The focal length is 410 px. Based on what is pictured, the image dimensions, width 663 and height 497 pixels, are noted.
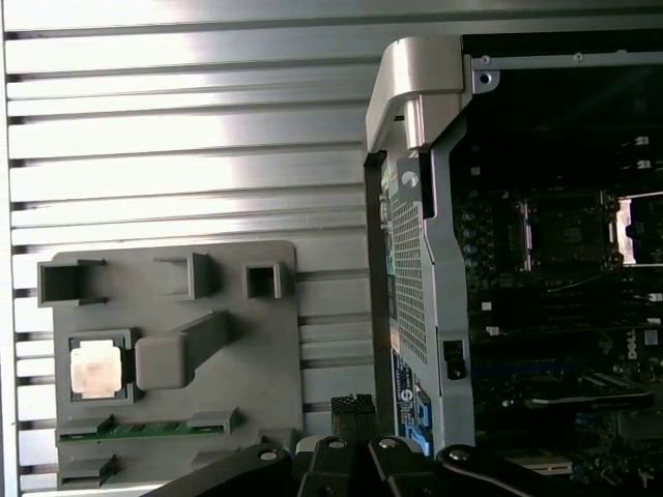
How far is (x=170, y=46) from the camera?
38.1cm

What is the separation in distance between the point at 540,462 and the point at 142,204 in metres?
0.417

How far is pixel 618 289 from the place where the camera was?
0.359 m

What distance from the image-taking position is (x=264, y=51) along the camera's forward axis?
0.383m

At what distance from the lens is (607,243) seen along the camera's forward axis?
1.174ft

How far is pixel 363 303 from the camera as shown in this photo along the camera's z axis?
376 mm

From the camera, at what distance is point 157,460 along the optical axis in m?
0.362

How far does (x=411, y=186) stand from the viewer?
0.740 feet

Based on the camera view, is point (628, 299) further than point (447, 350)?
Yes

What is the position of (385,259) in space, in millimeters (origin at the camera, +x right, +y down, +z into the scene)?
(49, 6, 360)

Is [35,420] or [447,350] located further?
[35,420]

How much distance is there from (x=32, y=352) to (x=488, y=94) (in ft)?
1.396

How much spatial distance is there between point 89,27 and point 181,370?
34.7 cm

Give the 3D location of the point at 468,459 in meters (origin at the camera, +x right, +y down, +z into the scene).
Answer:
(0.035, 0.053, 0.104)

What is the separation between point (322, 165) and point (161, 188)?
5.92 inches

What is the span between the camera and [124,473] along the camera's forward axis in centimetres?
36.1

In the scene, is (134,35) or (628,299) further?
(134,35)

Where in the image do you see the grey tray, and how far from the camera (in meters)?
[264, 351], 0.369 meters
